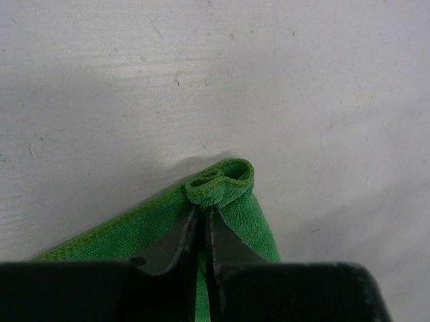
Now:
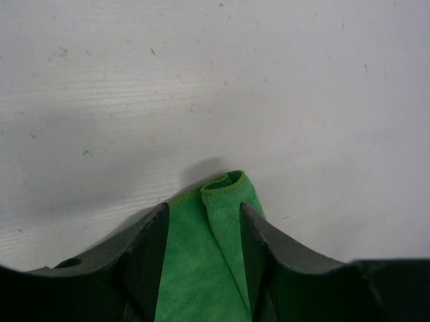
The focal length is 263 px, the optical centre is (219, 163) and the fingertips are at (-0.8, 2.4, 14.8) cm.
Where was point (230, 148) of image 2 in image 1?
[238, 139]
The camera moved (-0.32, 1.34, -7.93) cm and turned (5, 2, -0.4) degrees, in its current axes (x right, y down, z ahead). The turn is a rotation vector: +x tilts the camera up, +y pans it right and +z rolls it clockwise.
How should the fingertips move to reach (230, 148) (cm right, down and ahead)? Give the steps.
Match in image 1: (238, 139)
Lens distortion: small
Without the rotation = (238, 139) rotated by (-5, -2, 0.4) degrees = (229, 162)
Disparity in y = 162 - 148 = 14 px
Pixels from centre = 162 - 163 = -1 px
Depth = (focal length · move down - pixels from centre · move ahead) / disparity = (263 · 1.34 - (-1) · (-7.93)) / 14 = (352.42 - 7.93) / 14 = 344.49 / 14 = 24.6 cm
Right of the camera = (x - centre x) · depth / focal length = (230 - 219) · 24.6 / 263 = 1.0 cm
Down from the camera = (y - centre y) · depth / focal length = (148 - 163) · 24.6 / 263 = -1.4 cm
From the fingertips = (right, down, depth) - fingertips = (1.0, -1.4, 24.6) - (-0.8, 2.4, 14.8) = (1.8, -3.8, 9.8) cm
Would closing now pinch that exact spot? no
